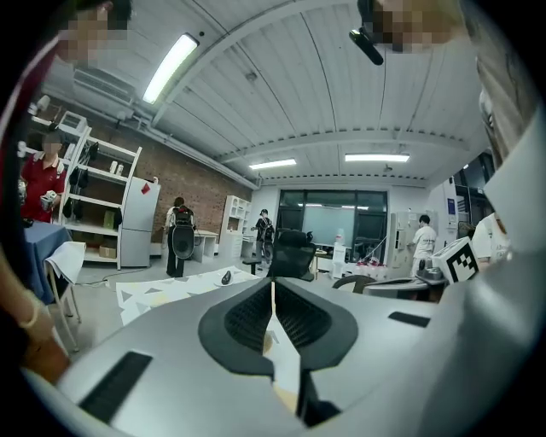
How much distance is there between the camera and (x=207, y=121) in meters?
2.036

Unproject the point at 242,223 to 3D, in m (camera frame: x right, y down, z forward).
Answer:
(-0.995, 0.252, 4.361)

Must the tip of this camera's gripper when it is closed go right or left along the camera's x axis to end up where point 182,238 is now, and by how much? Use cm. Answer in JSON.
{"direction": "left", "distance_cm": 127.6}

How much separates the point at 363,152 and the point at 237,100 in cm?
268.6

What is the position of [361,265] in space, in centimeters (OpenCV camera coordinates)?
(238.1, 130.8, 289.6)

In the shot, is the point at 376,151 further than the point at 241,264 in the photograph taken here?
No

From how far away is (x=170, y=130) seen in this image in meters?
2.152

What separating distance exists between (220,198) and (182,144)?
187.4 cm

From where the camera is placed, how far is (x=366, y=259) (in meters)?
3.182

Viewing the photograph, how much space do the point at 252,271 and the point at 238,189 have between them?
3.652 metres

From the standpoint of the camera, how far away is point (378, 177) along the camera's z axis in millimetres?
3079

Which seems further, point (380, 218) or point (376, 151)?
point (380, 218)

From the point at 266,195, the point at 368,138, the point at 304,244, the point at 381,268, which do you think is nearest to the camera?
the point at 304,244

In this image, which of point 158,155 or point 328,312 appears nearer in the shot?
point 328,312

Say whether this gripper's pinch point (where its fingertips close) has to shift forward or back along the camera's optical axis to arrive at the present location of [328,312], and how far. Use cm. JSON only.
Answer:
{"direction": "back", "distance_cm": 4.7}

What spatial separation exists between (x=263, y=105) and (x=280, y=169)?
88.56 inches

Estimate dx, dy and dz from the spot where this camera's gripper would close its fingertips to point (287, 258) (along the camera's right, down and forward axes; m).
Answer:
(0.169, 0.433, 1.320)

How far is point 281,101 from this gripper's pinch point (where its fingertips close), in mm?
2284

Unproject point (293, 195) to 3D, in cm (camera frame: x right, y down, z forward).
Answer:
(82.0, -73.8, 465.9)

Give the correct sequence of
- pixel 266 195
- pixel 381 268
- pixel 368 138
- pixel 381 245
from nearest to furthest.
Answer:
1. pixel 368 138
2. pixel 381 268
3. pixel 381 245
4. pixel 266 195

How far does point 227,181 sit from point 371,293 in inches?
169.84

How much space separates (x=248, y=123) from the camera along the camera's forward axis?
2.089 meters

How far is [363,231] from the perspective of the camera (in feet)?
11.225

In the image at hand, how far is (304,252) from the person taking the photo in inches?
54.23

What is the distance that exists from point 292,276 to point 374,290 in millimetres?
1294

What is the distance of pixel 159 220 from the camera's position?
7.578ft

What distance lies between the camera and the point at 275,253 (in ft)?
4.940
